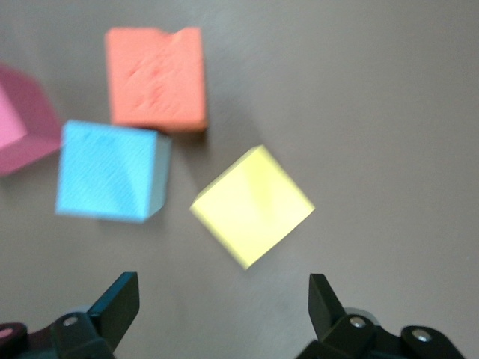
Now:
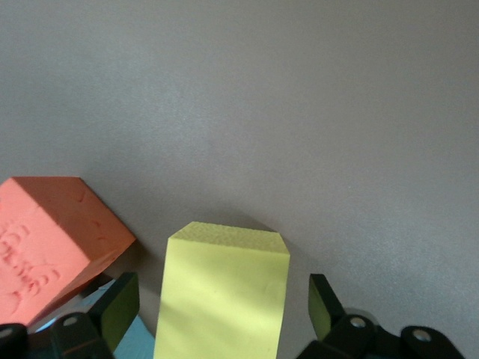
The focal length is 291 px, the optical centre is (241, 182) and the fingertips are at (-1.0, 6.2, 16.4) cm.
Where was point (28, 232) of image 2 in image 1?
[181, 69]
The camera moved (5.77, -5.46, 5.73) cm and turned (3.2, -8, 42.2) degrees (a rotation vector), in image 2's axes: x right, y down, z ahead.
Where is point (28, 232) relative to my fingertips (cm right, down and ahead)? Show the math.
Same point in image 1: (181, 69)
Lens distortion: small
Without the rotation = (181, 69) rotated by (-3.2, 8, -42.2) degrees = (168, 141)
Parallax in x = 168 − 28 = 140 px
Pixels from centre = 168 − 241 = -73 px
Depth = (focal length × move right − pixels from centre × move ahead) ÷ parallax = (291 × 5.77 − (-73) × 5.73) ÷ 140 = (1679.07 − (-418.29)) ÷ 140 = 2097.36 ÷ 140 = 15.0 cm
Right of the camera = (x − centre x) × depth ÷ focal length = (28 − 241) × 15.0 ÷ 291 = -11.0 cm
Down from the camera = (y − centre y) × depth ÷ focal length = (232 − 182) × 15.0 ÷ 291 = 2.6 cm
From the fingertips = (right, down, depth) − fingertips = (-11.0, 2.6, 15.0) − (-1.0, 6.2, 16.4) = (-10.0, -3.6, -1.4) cm
Between the fingers? no
